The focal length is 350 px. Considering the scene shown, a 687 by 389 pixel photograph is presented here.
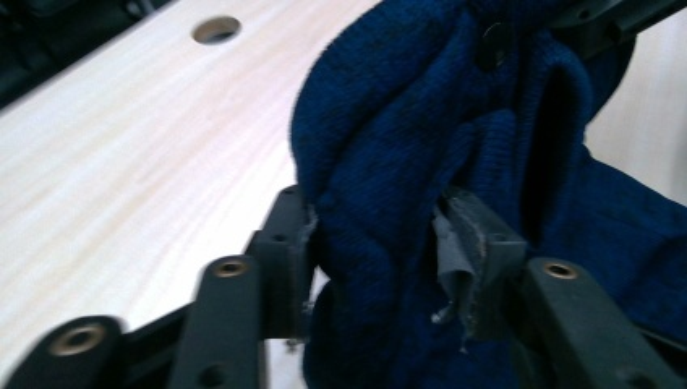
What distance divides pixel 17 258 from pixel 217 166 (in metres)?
0.136

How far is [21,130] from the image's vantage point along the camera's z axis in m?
0.288

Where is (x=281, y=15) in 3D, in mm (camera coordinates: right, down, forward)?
(-63, -186, 364)

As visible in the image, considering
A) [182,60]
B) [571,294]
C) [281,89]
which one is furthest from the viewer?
[182,60]

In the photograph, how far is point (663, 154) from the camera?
239 mm

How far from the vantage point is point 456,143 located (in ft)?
0.306

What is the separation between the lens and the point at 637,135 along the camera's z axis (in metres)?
0.250

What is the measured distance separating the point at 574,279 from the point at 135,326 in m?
0.213

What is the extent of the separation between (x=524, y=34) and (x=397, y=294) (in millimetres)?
77

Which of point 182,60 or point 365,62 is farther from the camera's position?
point 182,60

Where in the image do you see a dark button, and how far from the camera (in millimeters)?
[493, 36], 87 millimeters

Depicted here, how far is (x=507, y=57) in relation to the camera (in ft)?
0.301

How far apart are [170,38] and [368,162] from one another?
0.357 meters

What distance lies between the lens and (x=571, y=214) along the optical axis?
205 mm

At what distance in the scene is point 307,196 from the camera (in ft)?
0.301

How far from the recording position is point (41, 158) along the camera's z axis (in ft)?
0.884

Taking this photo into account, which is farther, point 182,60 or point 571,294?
point 182,60

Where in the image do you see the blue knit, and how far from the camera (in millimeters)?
[381,243], 88 millimeters

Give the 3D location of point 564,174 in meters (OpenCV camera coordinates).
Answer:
(0.090, -0.008, 0.140)
